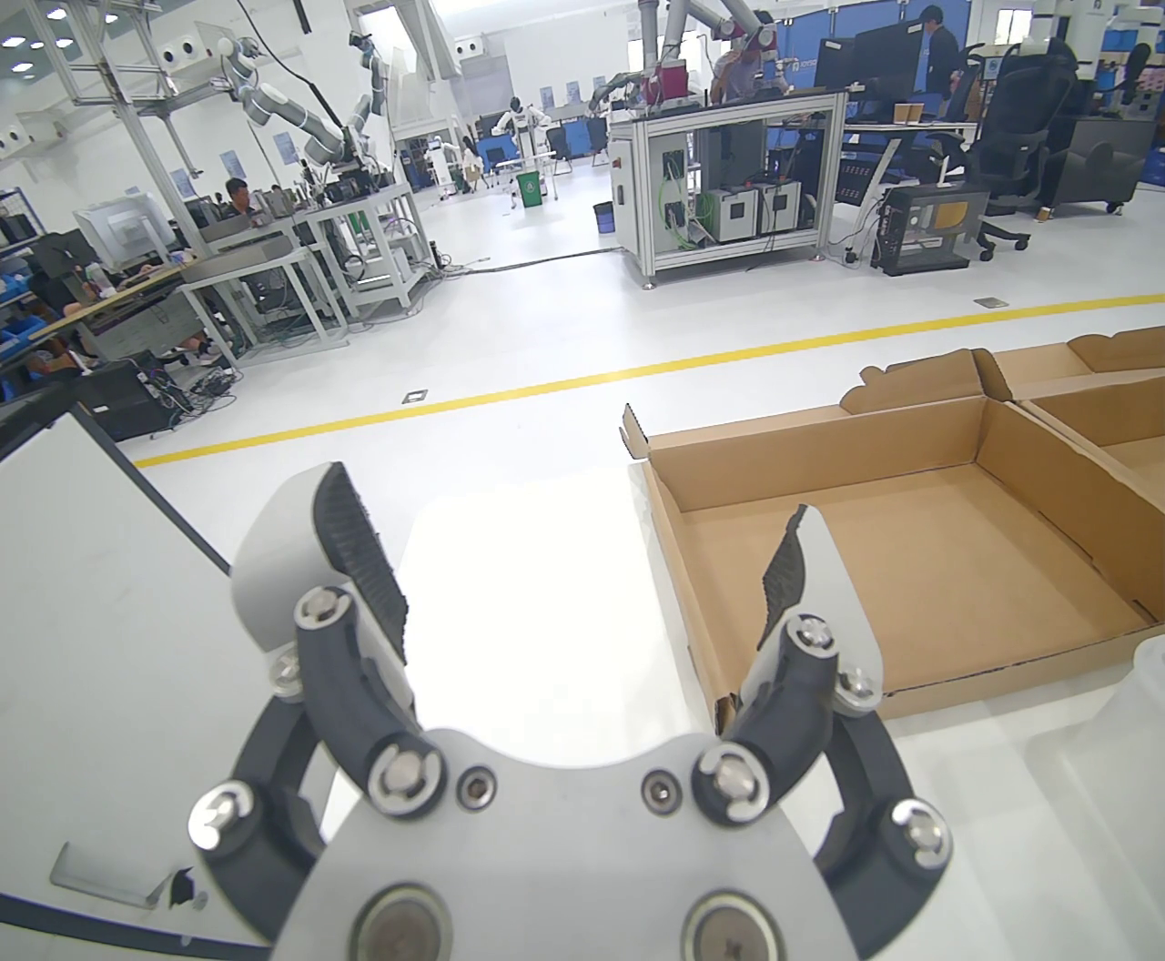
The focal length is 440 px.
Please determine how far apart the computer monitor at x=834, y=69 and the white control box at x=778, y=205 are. 85.0 centimeters
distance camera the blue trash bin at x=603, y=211 408.3 centimeters
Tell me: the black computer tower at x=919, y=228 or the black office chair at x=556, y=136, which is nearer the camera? The black computer tower
